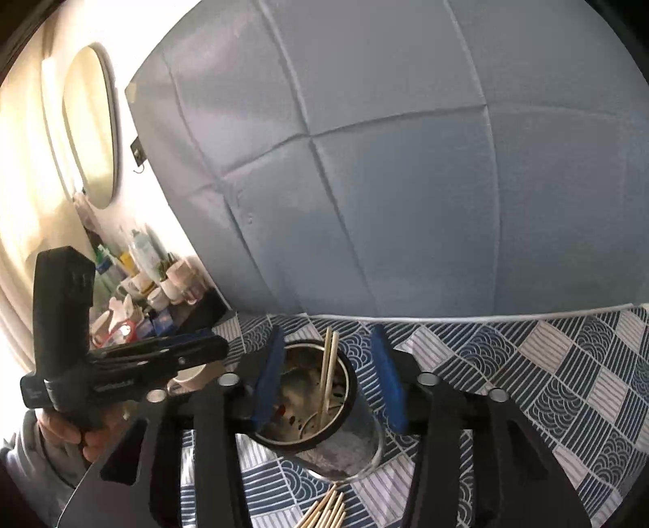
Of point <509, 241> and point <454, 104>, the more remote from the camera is point <509, 241>.
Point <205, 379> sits 37 cm from the camera.
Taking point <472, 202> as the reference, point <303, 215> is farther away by 11 cm.
